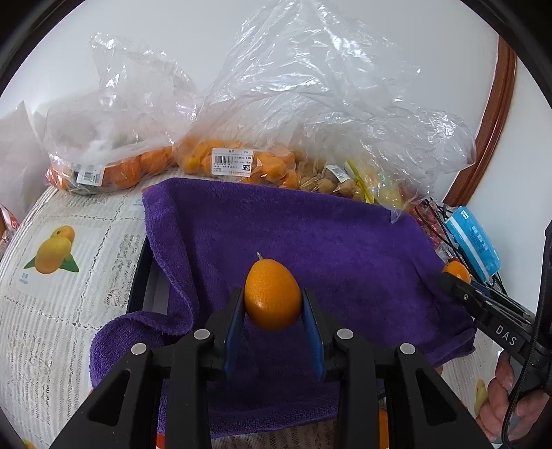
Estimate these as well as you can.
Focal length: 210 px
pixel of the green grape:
Can't see any green grape.
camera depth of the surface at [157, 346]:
9.5 cm.
